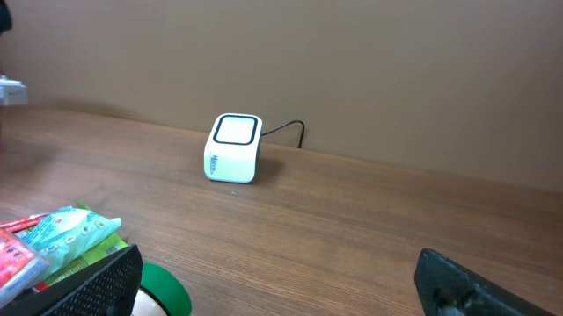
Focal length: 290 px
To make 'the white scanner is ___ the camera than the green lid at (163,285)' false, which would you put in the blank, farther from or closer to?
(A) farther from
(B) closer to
B

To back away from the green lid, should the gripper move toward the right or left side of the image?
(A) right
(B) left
A

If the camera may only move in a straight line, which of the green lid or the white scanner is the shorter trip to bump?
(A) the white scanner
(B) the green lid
B

